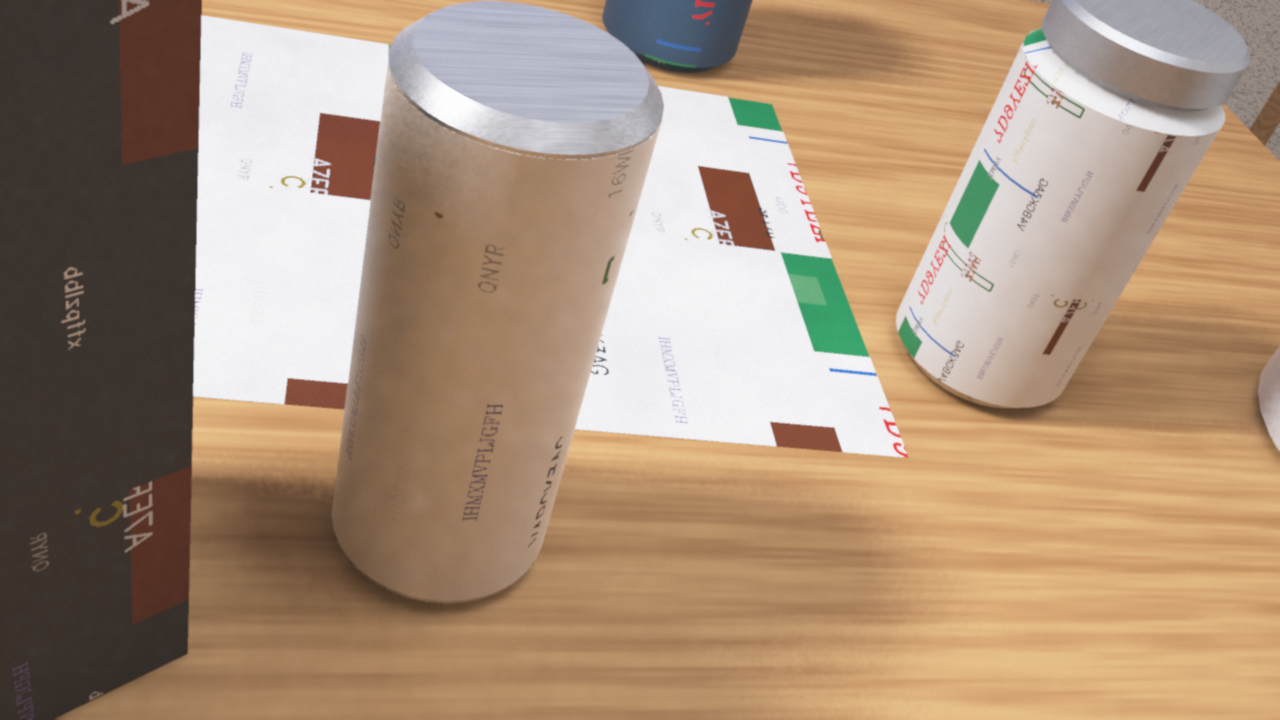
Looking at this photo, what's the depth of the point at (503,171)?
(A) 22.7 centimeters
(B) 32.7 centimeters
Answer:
(A)
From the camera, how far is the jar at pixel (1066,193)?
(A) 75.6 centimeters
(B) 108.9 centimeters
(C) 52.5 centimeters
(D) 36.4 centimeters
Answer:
(D)
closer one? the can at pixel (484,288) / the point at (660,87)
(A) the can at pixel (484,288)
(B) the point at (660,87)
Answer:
(A)
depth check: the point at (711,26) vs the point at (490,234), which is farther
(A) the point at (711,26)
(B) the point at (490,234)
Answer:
(A)
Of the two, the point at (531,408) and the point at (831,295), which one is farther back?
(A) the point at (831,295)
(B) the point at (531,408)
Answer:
(A)
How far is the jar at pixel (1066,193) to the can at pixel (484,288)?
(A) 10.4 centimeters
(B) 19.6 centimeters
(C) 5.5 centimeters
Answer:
(B)
